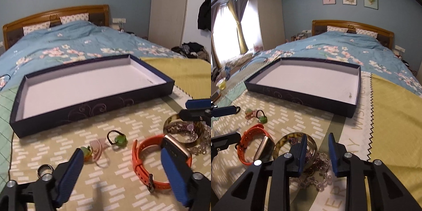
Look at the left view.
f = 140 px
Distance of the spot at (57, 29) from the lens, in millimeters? 1622 millimeters.
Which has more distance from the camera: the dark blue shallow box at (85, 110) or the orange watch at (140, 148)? The dark blue shallow box.
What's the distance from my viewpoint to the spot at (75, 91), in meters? 0.274 meters.
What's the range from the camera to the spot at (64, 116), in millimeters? 190 millimeters.
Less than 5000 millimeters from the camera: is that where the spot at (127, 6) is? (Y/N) Y.
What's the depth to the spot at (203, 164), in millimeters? 126 millimeters.
